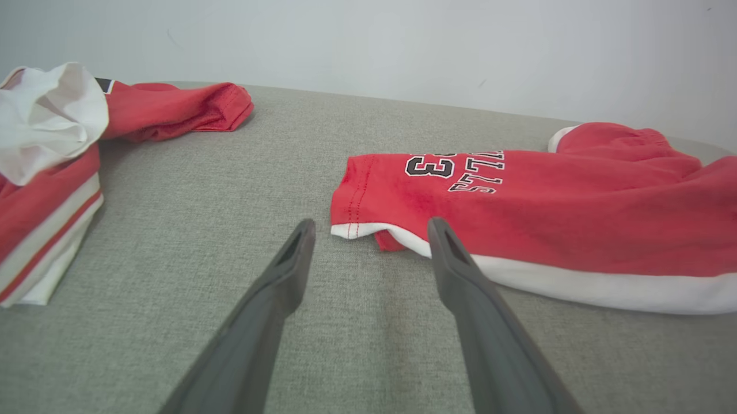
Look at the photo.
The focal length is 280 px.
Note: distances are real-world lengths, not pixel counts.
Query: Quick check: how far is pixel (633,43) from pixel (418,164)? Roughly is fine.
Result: Estimated: 649 mm.
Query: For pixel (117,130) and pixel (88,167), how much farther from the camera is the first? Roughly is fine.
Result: Close to 39 mm.
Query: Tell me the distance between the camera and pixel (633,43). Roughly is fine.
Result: That's 505 mm.
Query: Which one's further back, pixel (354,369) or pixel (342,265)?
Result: The more distant is pixel (342,265).
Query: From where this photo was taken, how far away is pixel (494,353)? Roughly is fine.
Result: It's about 62 mm away.
